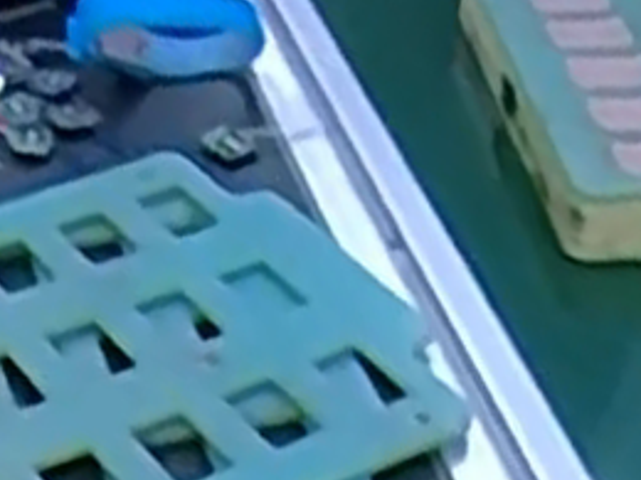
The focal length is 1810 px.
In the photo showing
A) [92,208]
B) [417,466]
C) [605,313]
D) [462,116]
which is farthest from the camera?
[462,116]

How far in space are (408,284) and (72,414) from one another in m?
0.133

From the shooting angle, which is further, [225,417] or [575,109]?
[575,109]

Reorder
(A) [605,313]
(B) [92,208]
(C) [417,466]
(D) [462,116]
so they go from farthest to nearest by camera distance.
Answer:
(D) [462,116], (A) [605,313], (B) [92,208], (C) [417,466]

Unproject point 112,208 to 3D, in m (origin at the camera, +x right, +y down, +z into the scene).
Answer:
(-0.074, -0.011, 0.642)

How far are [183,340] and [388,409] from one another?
2.87 inches

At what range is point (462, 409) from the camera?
55.3cm

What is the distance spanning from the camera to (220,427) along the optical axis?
0.543 meters

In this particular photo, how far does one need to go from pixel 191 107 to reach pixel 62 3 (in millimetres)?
78

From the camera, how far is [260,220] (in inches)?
25.01

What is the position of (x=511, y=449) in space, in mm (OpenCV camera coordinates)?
(57, 63, 549)

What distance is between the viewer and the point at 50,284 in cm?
59.7

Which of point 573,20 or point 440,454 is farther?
point 573,20

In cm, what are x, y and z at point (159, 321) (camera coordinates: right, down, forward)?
(-5.2, 2.6, 58.6)

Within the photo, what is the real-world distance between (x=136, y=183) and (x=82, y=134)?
0.053 metres

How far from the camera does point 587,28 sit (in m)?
0.756

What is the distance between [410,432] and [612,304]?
18.9 cm

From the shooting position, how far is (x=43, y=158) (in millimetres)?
679

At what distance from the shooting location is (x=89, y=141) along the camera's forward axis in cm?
69.1

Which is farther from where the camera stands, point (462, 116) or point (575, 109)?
point (462, 116)

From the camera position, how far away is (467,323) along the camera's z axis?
1.964ft

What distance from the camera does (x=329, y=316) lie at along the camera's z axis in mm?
589

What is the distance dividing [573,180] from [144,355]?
0.605 ft
